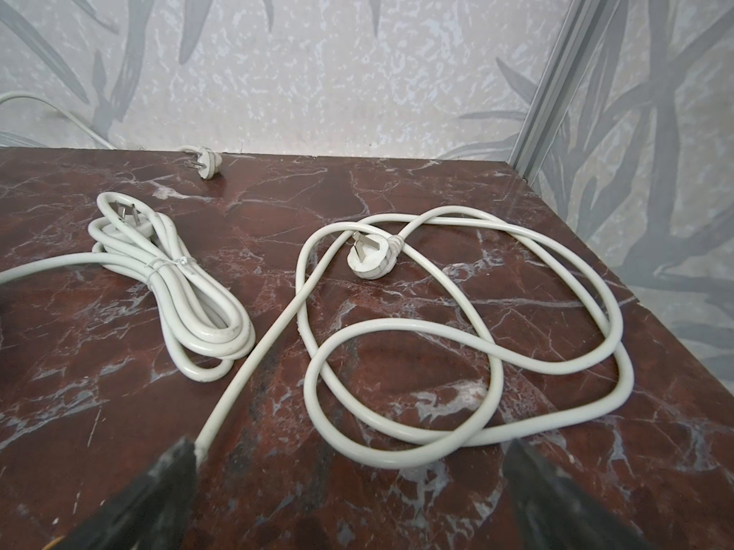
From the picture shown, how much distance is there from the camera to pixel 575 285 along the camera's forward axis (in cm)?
27.2

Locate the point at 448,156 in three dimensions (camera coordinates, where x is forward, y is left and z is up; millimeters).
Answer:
(491, -124, 172)

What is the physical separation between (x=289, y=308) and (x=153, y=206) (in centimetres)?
21.3

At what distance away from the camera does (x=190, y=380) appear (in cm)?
18.2

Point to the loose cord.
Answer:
[466, 381]

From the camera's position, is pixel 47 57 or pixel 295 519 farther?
pixel 47 57

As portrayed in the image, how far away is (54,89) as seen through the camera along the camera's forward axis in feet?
1.194

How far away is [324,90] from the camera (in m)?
0.410

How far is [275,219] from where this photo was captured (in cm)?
30.8

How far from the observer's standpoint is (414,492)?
0.156 m

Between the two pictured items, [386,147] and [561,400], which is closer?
[561,400]

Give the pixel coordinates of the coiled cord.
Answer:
(175, 294)

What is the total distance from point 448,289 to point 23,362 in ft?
0.945

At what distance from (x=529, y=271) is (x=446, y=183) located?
0.157 meters

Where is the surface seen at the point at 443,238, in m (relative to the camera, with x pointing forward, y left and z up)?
(0.315, -0.075, 0.034)

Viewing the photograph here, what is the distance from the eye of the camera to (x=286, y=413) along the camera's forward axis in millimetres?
176

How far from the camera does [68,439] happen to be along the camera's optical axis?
0.151m

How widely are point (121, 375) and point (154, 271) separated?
0.209ft

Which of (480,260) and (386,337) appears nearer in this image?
(386,337)
